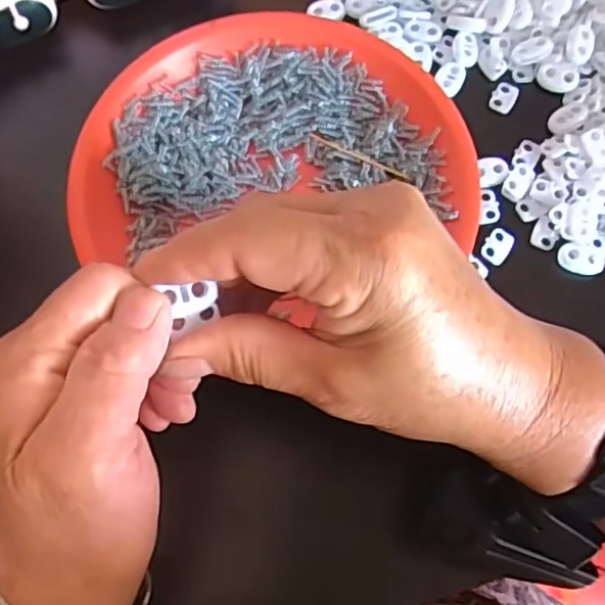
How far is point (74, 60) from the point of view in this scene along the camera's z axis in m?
0.380

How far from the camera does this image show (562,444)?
0.209 meters

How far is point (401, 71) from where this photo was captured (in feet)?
1.089

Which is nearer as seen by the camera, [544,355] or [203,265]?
[203,265]

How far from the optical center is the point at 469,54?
0.357m

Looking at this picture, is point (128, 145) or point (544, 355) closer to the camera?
point (544, 355)

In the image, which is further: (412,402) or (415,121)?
(415,121)

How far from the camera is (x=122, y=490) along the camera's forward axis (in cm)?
17.6

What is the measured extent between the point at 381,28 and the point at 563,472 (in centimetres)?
26.2

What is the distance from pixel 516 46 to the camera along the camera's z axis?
14.00 inches

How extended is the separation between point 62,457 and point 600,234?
280 mm

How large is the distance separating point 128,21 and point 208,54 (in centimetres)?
7.4

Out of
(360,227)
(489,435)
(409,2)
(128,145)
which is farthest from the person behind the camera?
(409,2)

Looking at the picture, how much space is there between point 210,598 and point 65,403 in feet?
0.868

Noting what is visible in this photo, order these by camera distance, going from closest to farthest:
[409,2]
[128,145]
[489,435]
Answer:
[489,435], [128,145], [409,2]

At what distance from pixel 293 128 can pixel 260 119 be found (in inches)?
0.75

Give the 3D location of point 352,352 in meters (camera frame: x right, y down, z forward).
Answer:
(0.015, 0.015, 0.187)

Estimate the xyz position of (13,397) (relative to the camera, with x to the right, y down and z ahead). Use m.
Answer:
(-0.082, 0.027, 0.178)

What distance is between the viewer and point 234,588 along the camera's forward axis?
39.8cm

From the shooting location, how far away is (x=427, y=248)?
17.8 cm

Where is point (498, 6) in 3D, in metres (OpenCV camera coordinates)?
(0.109, -0.165, 0.353)

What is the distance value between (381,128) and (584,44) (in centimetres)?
12.3

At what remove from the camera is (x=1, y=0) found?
1.092ft
